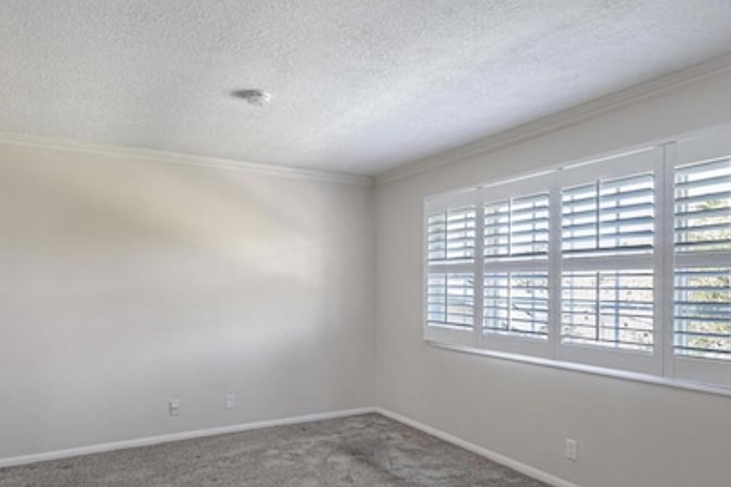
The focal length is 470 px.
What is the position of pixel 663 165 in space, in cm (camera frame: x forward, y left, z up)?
(297, -160, 41)

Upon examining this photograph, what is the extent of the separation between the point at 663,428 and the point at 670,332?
0.54m

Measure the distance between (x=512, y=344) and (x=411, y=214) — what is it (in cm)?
161

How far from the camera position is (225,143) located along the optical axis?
12.4 ft

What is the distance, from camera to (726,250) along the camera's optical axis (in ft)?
8.75

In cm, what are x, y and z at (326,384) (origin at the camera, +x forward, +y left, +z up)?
(471, 43, -145)

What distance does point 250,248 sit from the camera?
436 centimetres

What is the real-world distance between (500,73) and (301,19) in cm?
121

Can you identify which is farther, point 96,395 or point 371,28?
point 96,395

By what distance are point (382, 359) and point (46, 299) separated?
10.6ft

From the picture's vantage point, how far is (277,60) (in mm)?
2457

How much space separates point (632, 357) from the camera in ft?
9.87

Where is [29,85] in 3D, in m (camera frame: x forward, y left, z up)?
(2.52, 1.94, 0.91)

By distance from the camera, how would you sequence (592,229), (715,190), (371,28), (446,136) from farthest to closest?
(446,136) → (592,229) → (715,190) → (371,28)

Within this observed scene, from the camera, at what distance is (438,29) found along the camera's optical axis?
7.54 ft

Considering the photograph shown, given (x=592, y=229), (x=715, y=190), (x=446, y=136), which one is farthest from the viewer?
(x=446, y=136)

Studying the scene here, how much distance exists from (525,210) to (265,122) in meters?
1.99

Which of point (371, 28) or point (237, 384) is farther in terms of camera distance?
point (237, 384)

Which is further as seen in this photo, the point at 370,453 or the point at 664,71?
the point at 370,453

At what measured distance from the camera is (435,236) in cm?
445

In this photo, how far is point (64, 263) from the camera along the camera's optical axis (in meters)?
3.41

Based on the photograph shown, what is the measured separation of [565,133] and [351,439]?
2.89 metres

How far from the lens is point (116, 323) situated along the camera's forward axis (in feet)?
11.8
